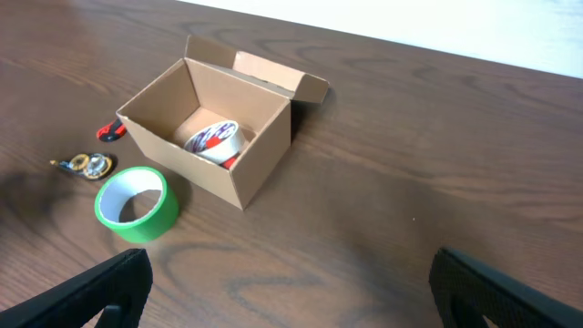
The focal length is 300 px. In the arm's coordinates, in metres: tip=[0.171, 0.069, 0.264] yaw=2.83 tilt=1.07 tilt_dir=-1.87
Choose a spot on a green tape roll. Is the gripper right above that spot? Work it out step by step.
Green tape roll: pixel (138, 179)
Going straight down, the gripper lands: below the image
Gap right in the image ≈ -0.215 m
Gap up in the image ≈ 0.194 m
Image right, in the arm's axes = (cos(yaw), sin(yaw)) = (cos(2.83), sin(2.83)) = (-0.952, 0.307)
Image up, in the arm's axes = (-sin(yaw), cos(yaw)) = (-0.307, -0.952)
Move = gap right × image right + gap up × image up = -0.215 × (-0.952, 0.307) + 0.194 × (-0.307, -0.952) = (0.145, -0.251) m
Target = tip + move = (0.171, 0.069) + (0.145, -0.251) = (0.316, -0.182) m
Length of the move = √(0.145² + (-0.251)²) = 0.290 m
Lined up (within 0.02 m)? 0.290 ≥ 0.02, so no
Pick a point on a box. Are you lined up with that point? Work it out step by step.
Box: pixel (223, 85)
Going straight down, the gripper lands: below the image
Gap right in the image ≈ -0.105 m
Gap up in the image ≈ 0.330 m
Image right, in the arm's axes = (cos(yaw), sin(yaw)) = (cos(2.83), sin(2.83)) = (-0.952, 0.307)
Image up, in the arm's axes = (-sin(yaw), cos(yaw)) = (-0.307, -0.952)
Move = gap right × image right + gap up × image up = -0.105 × (-0.952, 0.307) + 0.330 × (-0.307, -0.952) = (-0.001, -0.346) m
Target = tip + move = (0.171, 0.069) + (-0.001, -0.346) = (0.170, -0.277) m
Length of the move = √((-0.001)² + (-0.346)²) = 0.346 m
Lined up (within 0.02 m)? 0.346 ≥ 0.02, so no
